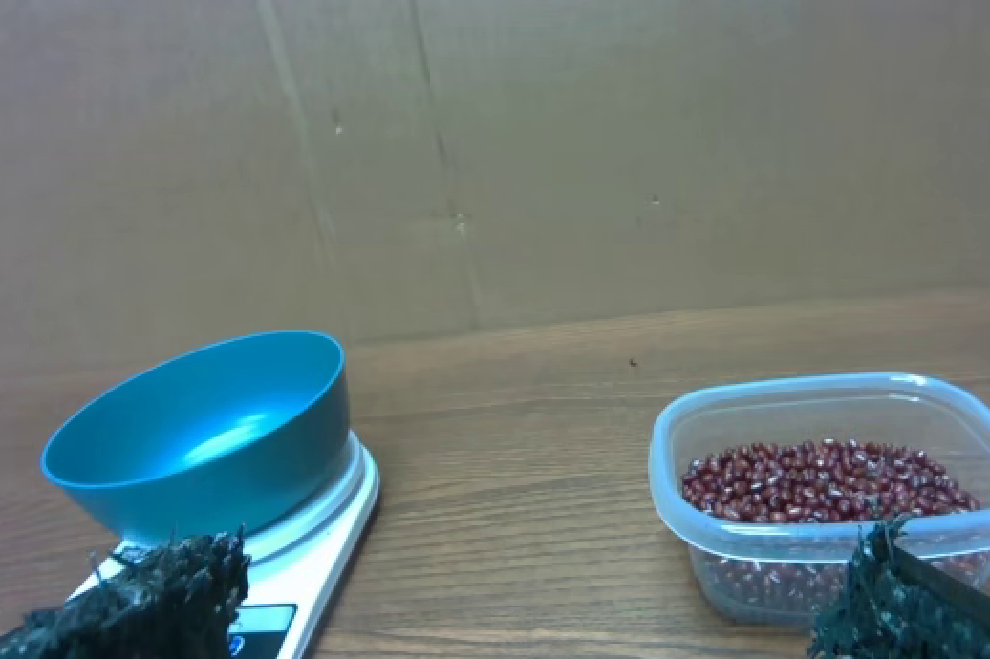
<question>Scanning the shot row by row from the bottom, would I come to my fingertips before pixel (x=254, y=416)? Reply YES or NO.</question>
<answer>YES</answer>
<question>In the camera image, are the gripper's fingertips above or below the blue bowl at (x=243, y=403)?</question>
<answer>below</answer>
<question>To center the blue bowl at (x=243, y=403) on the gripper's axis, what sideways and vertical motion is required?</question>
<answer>21.9 cm left, 15.3 cm down</answer>
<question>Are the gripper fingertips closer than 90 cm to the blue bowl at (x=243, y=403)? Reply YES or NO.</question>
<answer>YES</answer>
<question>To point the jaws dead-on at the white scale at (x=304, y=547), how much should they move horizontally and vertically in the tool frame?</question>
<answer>13.9 cm left, 18.1 cm down</answer>
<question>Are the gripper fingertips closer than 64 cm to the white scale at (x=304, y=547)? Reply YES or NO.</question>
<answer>YES</answer>
